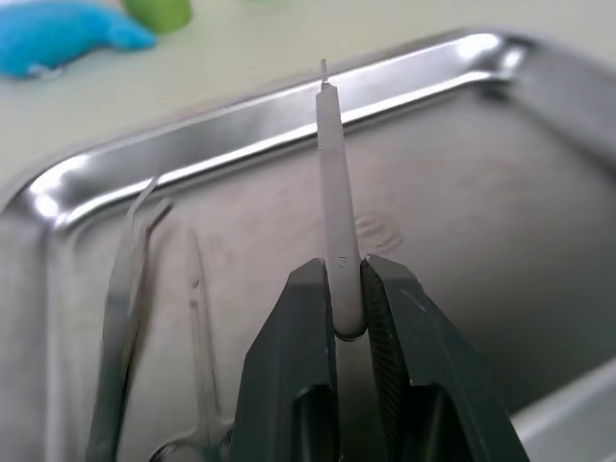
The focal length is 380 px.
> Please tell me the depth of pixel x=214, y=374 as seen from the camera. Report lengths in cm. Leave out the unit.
13.0
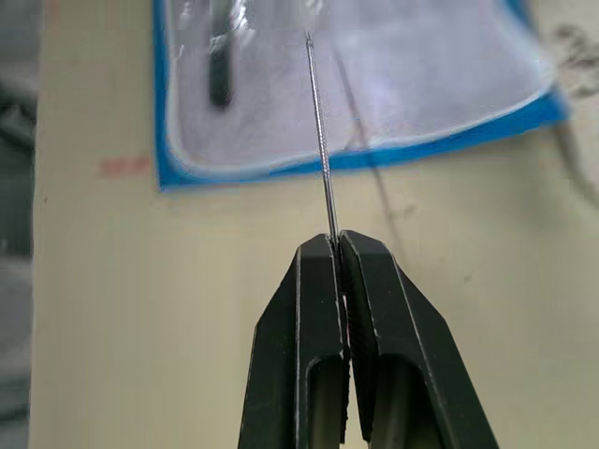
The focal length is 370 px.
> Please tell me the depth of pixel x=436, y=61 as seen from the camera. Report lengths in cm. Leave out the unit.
17.7
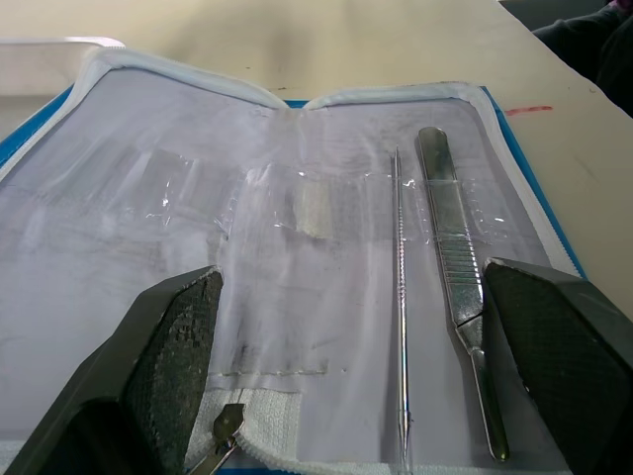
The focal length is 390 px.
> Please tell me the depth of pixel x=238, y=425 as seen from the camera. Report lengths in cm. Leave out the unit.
7.9
